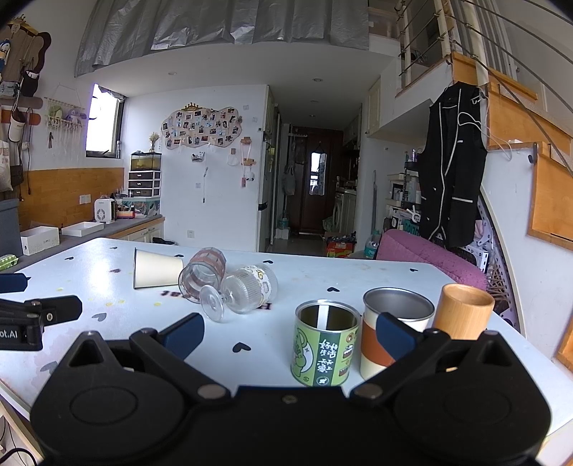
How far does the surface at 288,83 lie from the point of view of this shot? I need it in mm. about 2267 mm
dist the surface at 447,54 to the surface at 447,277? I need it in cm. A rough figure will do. about 104 cm
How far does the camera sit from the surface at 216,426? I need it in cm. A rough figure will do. about 4 cm
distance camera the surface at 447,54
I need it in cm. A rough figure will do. about 83 cm
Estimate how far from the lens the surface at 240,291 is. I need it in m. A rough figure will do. about 0.41 m
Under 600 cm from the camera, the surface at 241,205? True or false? true
